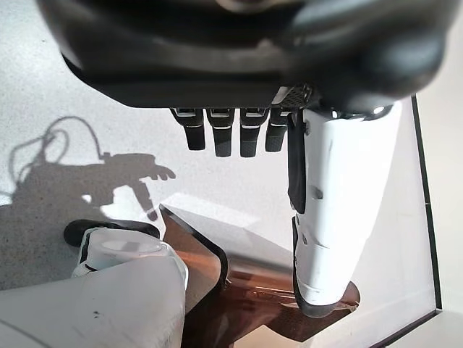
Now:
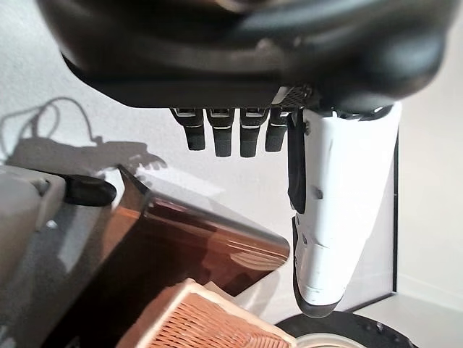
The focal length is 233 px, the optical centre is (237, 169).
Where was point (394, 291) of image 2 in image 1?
[439, 308]
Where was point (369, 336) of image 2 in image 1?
out of view
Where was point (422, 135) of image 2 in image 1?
[448, 139]
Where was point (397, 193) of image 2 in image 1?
[429, 202]
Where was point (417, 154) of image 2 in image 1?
[445, 160]
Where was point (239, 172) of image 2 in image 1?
[272, 199]
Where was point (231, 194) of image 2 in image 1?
[266, 223]
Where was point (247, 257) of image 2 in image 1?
hidden
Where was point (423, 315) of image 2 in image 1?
out of view
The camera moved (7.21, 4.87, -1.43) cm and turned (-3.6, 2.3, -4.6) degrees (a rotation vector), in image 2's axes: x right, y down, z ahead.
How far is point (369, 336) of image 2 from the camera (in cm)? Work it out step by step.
Match in image 1: out of view, so can't triangulate
Depth ≈ 46.6 cm
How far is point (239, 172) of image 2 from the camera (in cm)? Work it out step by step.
Match in image 1: (272, 199)
Lens distortion: small
Without the rotation = (272, 199) rotated by (3.6, -2.3, 4.6) degrees = (260, 186)
Disparity in x = 260 - 239 = 21 px
Pixels from centre = 260 - 237 = 23 px
Depth = (focal length · move right - pixels from centre · move ahead) / disparity = (233 · 7.21 - 23 · (-1.43)) / 21 = (1679.93 - (-32.89)) / 21 = 1712.82 / 21 = 81.6 cm
